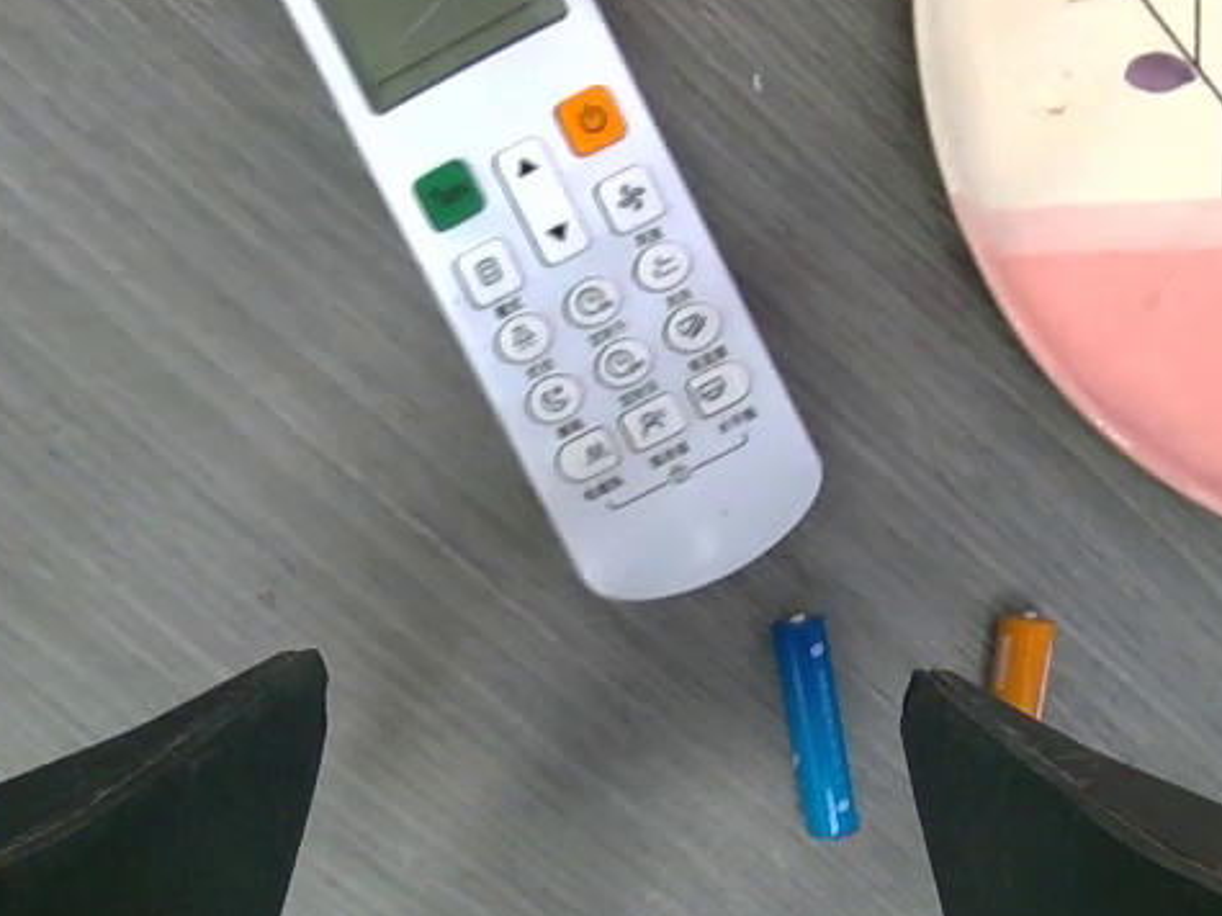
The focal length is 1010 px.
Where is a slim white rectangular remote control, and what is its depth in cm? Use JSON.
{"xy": [484, 93], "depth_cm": 16.3}
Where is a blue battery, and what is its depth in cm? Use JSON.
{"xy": [798, 636], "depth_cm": 18.8}
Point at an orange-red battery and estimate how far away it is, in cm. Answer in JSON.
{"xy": [1022, 662], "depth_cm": 19.0}
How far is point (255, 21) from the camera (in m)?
0.180
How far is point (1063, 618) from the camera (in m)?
0.199
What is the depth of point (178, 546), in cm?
19.0
